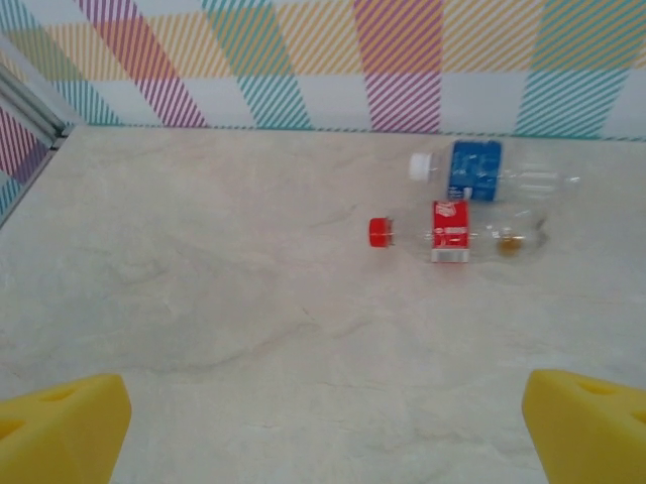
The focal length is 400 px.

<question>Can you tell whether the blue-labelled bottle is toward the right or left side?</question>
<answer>Right.</answer>
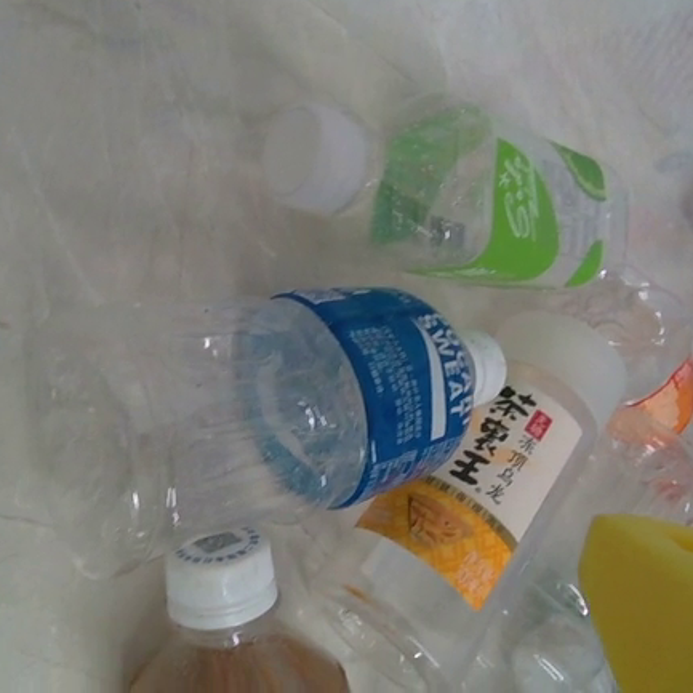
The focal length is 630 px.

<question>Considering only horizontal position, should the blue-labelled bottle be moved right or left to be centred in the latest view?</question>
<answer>Right.</answer>
